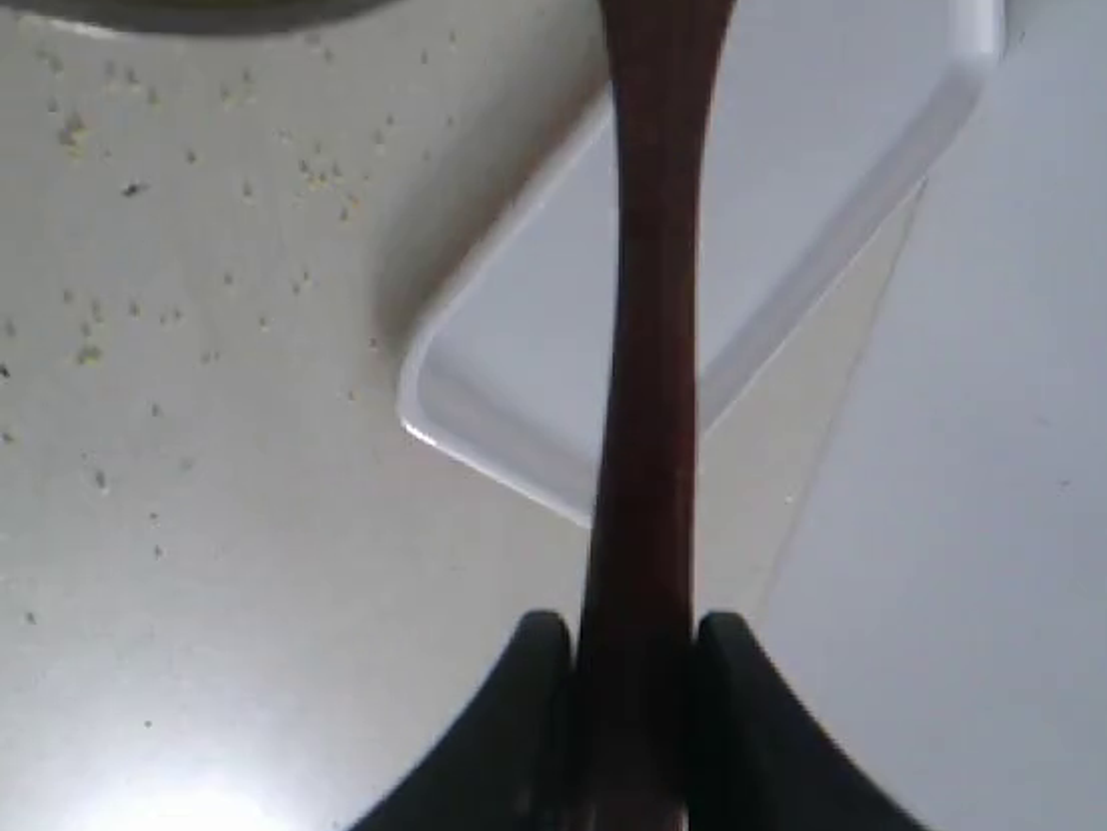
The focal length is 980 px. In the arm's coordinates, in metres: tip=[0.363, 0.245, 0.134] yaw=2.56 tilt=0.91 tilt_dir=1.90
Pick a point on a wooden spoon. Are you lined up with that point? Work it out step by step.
Wooden spoon: pixel (665, 29)
Spot straight below the gripper: (77, 167)
Error right in the image ≈ 0.034 m
Error up in the image ≈ 0.059 m
Image right, in the arm's axes = (cos(yaw), sin(yaw)) = (cos(2.56), sin(2.56)) = (-0.836, 0.549)
Image up, in the arm's axes = (-sin(yaw), cos(yaw)) = (-0.549, -0.836)
Move = error right × image right + error up × image up = 0.034 × (-0.836, 0.549) + 0.059 × (-0.549, -0.836) = (-0.061, -0.031) m
New position = tip + move = (0.363, 0.245) + (-0.061, -0.031) = (0.302, 0.214) m
Length of the move = √((-0.061)² + (-0.031)²) = 0.068 m
Lined up (within 0.02 m)? 0.068 ≥ 0.02, so no
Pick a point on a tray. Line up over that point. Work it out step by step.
Tray: pixel (851, 83)
Spot straight below the gripper: (77, 167)
Error right in the image ≈ 0.253 m
Error up in the image ≈ -0.080 m (measured in the arm's xy plane; from this camera angle, the point appears above the landing spot)
Image right, in the arm's axes = (cos(yaw), sin(yaw)) = (cos(2.56), sin(2.56)) = (-0.836, 0.549)
Image up, in the arm's axes = (-sin(yaw), cos(yaw)) = (-0.549, -0.836)
Move = error right × image right + error up × image up = 0.253 × (-0.836, 0.549) + (-0.080) × (-0.549, -0.836) = (-0.168, 0.206) m
New position = tip + move = (0.363, 0.245) + (-0.168, 0.206) = (0.195, 0.451) m
Length of the move = √((-0.168)² + 0.206²) = 0.266 m
Lined up before the move (within 0.02 m)? 0.266 ≥ 0.02, so no
